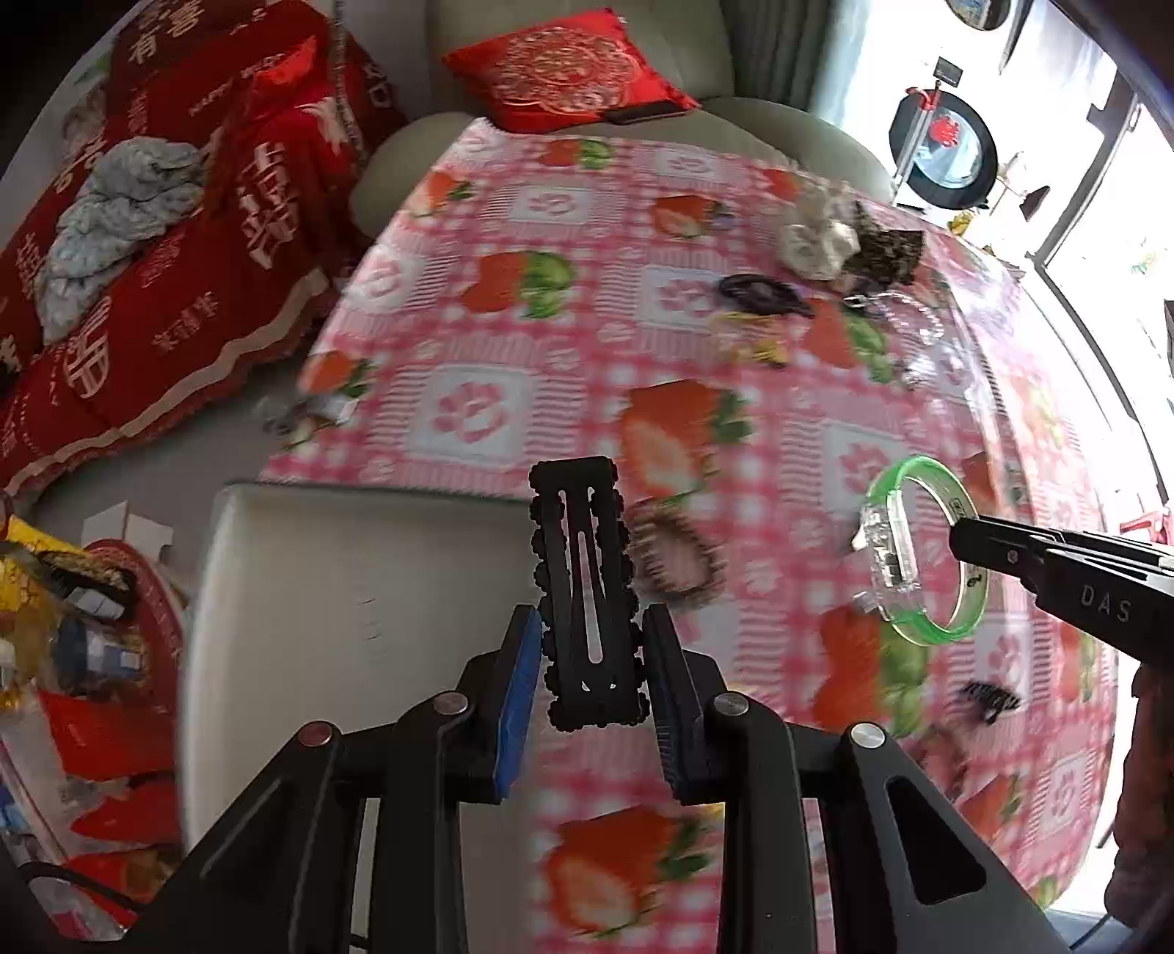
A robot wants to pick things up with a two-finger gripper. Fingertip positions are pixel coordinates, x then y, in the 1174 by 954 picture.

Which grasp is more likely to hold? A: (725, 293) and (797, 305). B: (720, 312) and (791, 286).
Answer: B

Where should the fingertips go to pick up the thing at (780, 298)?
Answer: [[708, 294], [811, 305]]

